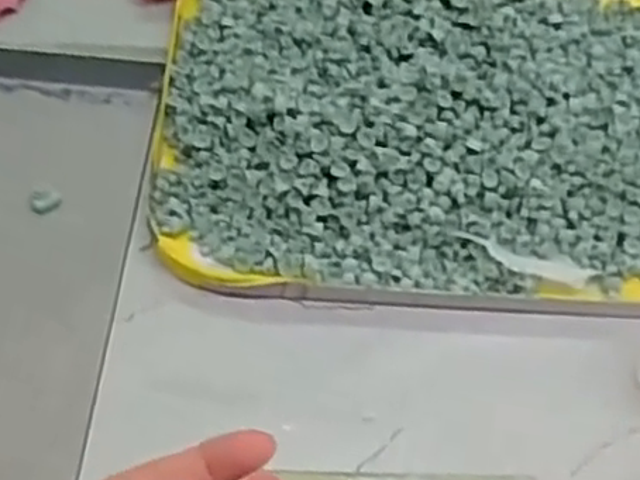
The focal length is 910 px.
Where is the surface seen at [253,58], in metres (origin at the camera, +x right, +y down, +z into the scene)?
(-0.031, -0.084, 0.431)

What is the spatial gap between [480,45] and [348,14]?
6.3 cm

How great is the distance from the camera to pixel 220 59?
1.430 feet

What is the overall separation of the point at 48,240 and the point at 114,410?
0.086 m

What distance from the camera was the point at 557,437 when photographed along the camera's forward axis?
13.95 inches

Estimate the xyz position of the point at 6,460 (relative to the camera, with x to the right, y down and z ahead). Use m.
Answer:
(-0.116, 0.082, 0.330)

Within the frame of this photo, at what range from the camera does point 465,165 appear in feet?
1.311

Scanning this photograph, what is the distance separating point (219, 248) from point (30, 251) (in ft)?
0.264

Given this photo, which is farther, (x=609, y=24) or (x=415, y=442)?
(x=609, y=24)

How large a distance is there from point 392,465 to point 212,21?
0.239 m

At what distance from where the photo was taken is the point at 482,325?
1.236ft

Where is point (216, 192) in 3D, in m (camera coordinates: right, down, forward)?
(-0.045, -0.021, 0.401)

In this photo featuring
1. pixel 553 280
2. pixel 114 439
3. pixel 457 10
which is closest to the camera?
pixel 114 439

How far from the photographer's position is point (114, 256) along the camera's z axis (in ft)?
1.277

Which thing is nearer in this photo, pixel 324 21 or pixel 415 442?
pixel 415 442

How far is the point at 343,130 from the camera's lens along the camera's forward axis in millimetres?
399

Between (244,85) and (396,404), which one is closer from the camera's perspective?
(396,404)

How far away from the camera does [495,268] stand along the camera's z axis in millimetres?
385

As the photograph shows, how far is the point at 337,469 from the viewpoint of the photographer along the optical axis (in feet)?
1.115

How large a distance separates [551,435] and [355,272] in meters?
0.102

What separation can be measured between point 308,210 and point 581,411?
14.0 cm

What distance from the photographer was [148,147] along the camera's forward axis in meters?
0.421

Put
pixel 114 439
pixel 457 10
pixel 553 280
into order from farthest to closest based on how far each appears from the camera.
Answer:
pixel 457 10 > pixel 553 280 > pixel 114 439
